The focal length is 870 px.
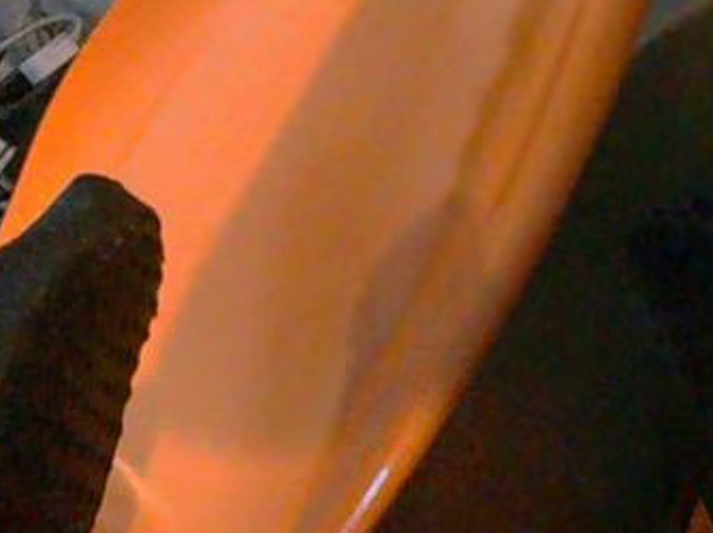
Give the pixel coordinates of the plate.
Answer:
[366, 152]

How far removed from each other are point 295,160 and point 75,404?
108mm

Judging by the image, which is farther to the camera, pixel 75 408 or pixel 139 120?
pixel 139 120

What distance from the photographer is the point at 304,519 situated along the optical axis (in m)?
0.092

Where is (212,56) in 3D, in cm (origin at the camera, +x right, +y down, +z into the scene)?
(-4.1, -5.9, 23.7)

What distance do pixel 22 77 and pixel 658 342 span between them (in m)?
0.684

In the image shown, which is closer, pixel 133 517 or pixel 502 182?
pixel 502 182

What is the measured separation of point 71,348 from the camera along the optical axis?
76mm

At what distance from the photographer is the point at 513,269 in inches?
3.19

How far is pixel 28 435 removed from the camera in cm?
6.8

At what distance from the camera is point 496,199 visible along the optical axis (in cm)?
8.5

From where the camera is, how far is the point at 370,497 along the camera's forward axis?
0.276ft

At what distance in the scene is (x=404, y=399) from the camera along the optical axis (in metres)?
0.085

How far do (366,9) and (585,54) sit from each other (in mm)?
101

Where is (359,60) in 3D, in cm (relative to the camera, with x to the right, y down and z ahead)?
(0.0, -4.2, 17.1)

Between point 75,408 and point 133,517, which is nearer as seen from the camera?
point 75,408

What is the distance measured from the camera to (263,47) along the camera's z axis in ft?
0.703

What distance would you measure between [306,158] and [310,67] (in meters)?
0.028
